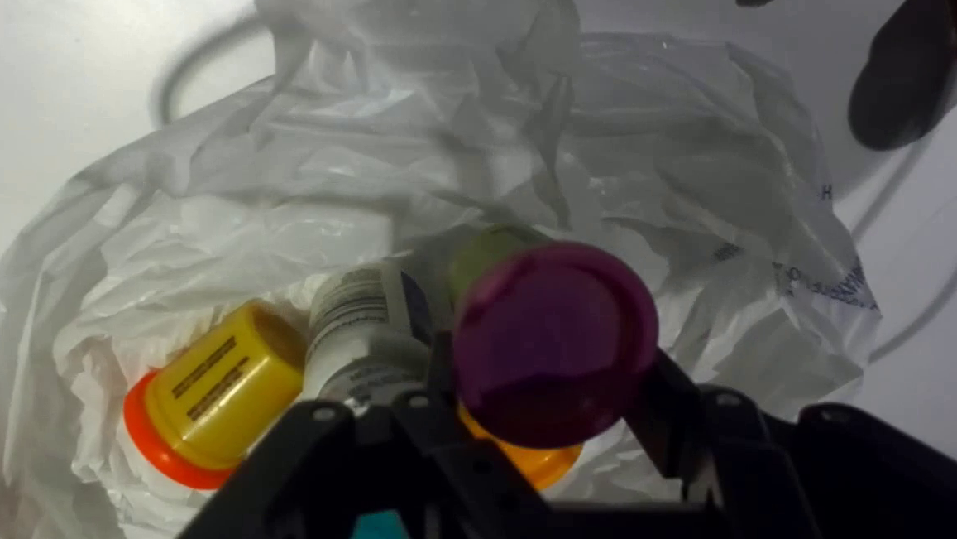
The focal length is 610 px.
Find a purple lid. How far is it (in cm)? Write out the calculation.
Pixel: (556, 345)
Edges: (555, 241), (555, 448)
Size in pixels = 448 − 241 = 207 px
Actual size ≈ 5.2 cm
Depth = focal length × actual size ÷ size in pixels = 610 × 5.2 ÷ 207 = 15.3 cm
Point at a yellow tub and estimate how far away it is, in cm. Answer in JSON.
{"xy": [226, 391], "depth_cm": 21.1}
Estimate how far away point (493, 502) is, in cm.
8.8
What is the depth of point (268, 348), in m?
0.214
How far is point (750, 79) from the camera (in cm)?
20.1
